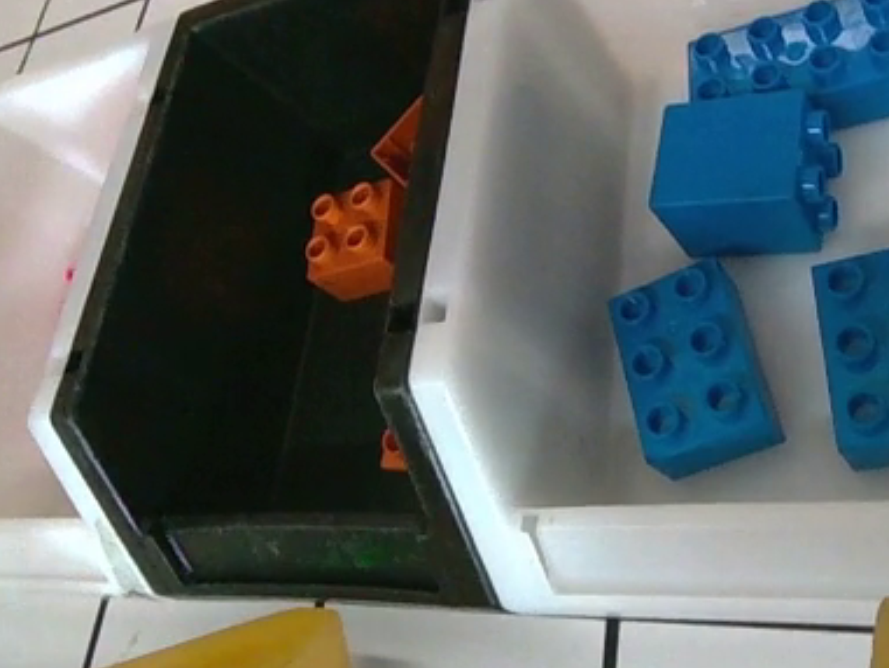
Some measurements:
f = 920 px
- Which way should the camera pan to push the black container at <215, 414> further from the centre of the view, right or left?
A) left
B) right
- B
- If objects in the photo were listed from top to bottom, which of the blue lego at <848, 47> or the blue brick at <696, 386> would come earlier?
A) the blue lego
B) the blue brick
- A
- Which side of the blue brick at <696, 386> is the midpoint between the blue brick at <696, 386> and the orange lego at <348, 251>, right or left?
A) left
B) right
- A
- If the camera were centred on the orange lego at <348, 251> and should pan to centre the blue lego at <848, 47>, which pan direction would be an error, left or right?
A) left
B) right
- A
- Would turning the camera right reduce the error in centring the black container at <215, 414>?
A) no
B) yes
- A
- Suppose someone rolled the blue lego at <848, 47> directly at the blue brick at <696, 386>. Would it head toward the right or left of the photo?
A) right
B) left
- B
